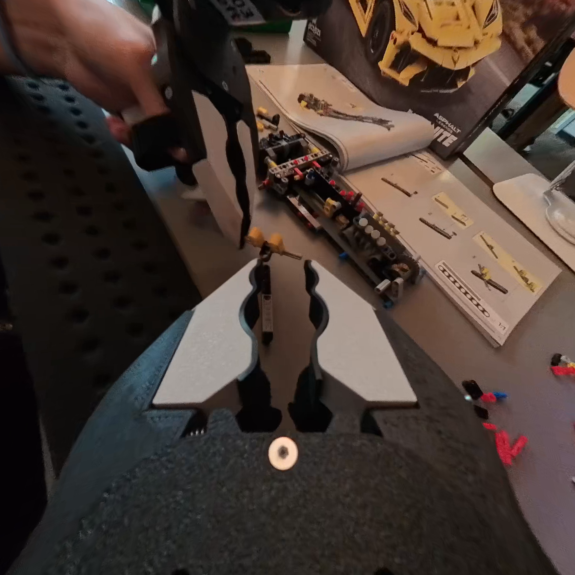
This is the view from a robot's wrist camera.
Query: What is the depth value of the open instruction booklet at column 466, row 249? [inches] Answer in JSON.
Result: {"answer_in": 12}
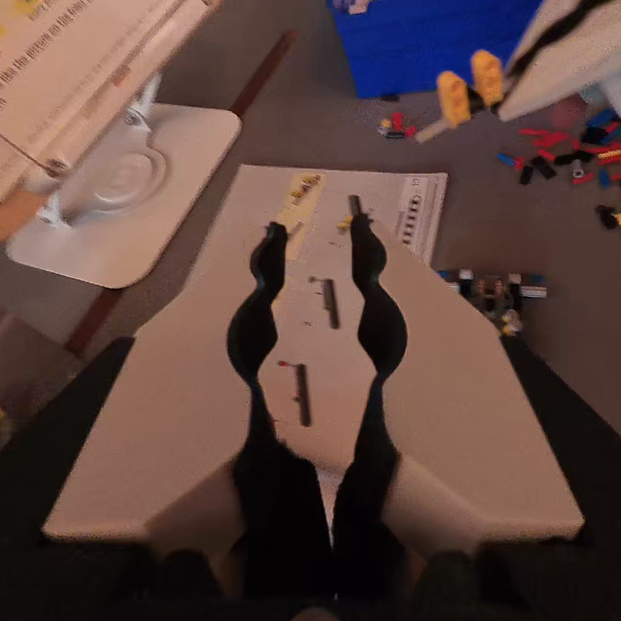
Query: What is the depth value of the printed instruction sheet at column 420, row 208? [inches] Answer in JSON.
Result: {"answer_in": 16}
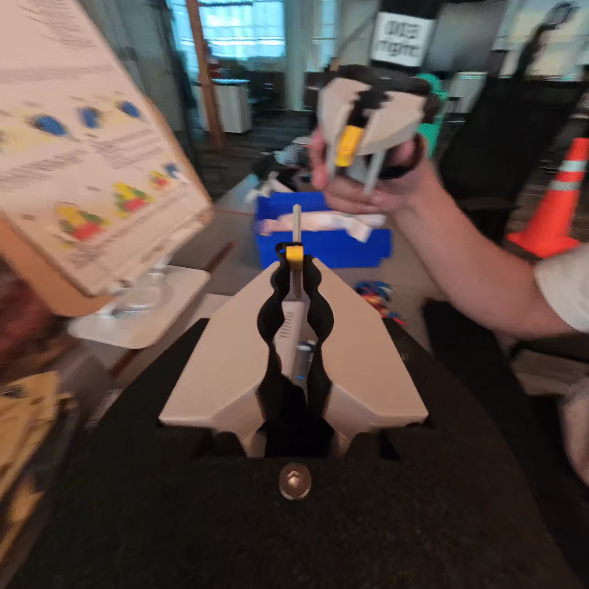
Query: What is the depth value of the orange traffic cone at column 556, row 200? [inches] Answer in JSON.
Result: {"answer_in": 67}
